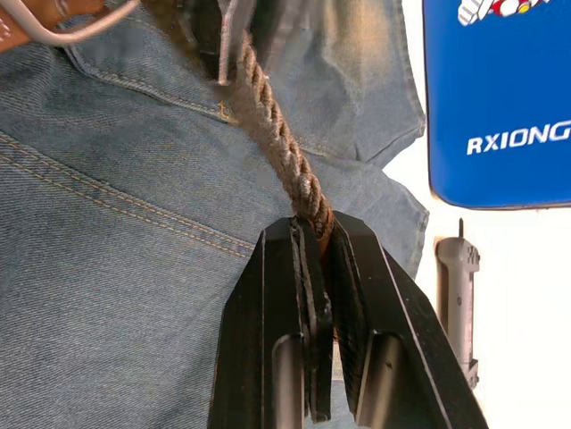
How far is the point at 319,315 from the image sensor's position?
0.201 feet

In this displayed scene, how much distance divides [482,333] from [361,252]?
0.534m

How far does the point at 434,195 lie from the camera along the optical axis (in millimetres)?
464

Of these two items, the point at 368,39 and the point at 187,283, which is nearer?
the point at 187,283

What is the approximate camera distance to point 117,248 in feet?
0.571

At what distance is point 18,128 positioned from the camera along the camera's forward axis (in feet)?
0.467

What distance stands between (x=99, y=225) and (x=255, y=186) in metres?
0.103

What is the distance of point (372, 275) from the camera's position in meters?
0.067

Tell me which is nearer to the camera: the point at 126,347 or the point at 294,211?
the point at 294,211

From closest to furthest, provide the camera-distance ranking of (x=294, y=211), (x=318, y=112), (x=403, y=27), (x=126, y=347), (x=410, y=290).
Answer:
(x=410, y=290) → (x=294, y=211) → (x=126, y=347) → (x=318, y=112) → (x=403, y=27)

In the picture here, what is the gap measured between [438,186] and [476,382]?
281 millimetres

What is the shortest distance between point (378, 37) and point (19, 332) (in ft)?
1.314

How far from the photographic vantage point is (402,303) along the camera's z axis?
63 mm

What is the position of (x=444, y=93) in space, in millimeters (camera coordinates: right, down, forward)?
(198, -146, 431)

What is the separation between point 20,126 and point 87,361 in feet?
0.355

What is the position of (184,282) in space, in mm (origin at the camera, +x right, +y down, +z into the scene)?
(-57, 41, 201)

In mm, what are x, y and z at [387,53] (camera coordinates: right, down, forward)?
(117, -179, 395)

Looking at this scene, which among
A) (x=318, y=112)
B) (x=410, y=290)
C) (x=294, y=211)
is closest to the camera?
(x=410, y=290)

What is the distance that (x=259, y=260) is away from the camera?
0.231 ft

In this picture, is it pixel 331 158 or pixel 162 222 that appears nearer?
pixel 162 222

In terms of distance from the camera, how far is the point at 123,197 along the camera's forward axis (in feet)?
0.573

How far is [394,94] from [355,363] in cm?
38.6

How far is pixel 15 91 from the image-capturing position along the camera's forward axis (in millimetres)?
143
